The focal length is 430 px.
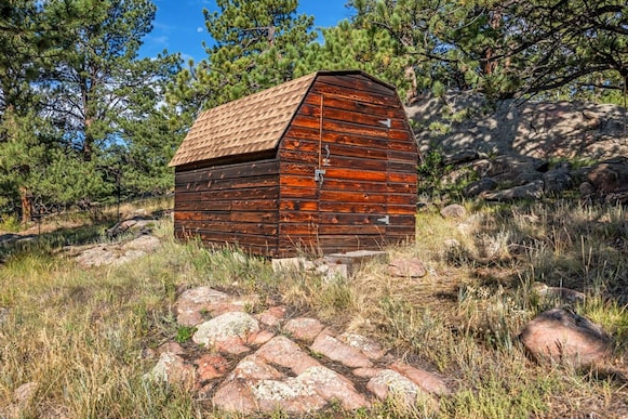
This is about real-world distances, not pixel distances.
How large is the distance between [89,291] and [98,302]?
0.72m

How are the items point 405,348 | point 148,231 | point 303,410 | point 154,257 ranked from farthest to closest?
point 148,231, point 154,257, point 405,348, point 303,410

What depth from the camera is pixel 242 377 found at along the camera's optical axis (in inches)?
156

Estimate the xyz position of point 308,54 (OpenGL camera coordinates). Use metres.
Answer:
(-0.16, 4.34, -12.19)

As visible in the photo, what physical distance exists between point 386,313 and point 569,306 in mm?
1938

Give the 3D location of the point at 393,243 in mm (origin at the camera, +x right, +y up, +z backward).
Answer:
(1711, -719, -9277)

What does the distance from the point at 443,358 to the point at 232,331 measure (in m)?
2.36

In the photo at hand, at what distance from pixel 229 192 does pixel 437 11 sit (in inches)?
207

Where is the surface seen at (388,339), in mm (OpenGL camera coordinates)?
(802, -1397, -4652)

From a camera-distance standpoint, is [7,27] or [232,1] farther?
[232,1]

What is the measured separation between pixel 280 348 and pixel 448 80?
20.5 metres

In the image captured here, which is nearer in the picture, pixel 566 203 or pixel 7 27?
pixel 7 27

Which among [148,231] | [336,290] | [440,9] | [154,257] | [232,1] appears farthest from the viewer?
[232,1]

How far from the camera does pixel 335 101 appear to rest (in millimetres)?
8565

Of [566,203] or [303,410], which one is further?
[566,203]

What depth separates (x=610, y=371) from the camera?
359cm

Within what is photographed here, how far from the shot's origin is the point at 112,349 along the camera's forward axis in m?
4.43

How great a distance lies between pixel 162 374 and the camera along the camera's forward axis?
12.8 feet

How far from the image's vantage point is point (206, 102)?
14335mm

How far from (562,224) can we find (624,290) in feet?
9.50

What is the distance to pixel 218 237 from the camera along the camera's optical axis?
968 centimetres

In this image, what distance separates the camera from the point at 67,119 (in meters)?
22.2

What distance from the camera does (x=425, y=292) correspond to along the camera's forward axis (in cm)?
598
